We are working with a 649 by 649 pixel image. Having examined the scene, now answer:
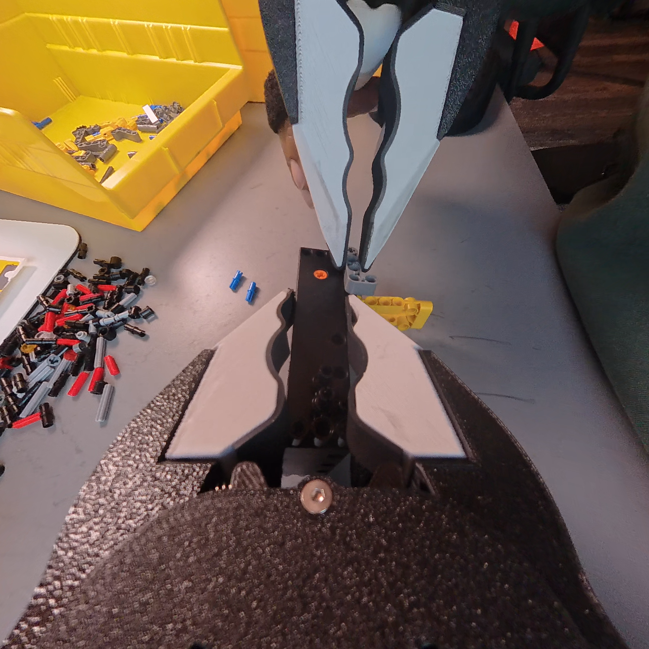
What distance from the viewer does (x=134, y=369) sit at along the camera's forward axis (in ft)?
0.618

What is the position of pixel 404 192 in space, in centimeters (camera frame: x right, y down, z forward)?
(3.7, -6.1, 12.5)

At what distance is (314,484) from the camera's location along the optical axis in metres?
0.054

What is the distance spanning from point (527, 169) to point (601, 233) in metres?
0.127

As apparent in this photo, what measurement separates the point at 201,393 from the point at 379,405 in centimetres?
5.1

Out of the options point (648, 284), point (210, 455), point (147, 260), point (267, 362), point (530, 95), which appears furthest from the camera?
point (530, 95)

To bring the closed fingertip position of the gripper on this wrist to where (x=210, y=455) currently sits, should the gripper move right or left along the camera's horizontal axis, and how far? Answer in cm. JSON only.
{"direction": "left", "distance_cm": 2.6}

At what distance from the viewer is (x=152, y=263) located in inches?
9.14

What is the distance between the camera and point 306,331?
11.9 cm

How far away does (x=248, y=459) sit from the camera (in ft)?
0.215

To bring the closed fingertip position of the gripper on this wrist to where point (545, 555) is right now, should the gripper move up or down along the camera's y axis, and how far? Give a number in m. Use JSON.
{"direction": "down", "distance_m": 0.055}

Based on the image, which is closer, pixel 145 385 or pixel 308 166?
pixel 308 166

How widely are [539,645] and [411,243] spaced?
221 mm

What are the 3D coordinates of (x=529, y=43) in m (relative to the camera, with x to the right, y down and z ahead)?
(0.517, -0.710, 0.688)

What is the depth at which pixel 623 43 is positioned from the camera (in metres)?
1.746

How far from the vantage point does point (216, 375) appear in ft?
0.279

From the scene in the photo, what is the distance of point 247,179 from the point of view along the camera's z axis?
0.906 feet

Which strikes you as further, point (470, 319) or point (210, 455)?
point (470, 319)

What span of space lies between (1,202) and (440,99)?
422 millimetres

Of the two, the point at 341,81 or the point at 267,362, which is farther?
the point at 341,81

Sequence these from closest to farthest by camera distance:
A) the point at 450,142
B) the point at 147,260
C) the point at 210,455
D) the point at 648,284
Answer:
the point at 210,455 < the point at 648,284 < the point at 147,260 < the point at 450,142

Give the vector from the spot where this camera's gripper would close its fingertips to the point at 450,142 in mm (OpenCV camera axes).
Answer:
(130, -173, 129)

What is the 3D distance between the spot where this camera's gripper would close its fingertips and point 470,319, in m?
0.108

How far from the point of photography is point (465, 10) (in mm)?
104

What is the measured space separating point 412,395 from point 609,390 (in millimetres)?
167

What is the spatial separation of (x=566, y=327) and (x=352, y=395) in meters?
0.185

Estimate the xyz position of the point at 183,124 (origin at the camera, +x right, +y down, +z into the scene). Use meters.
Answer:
(-0.122, -0.173, 0.235)
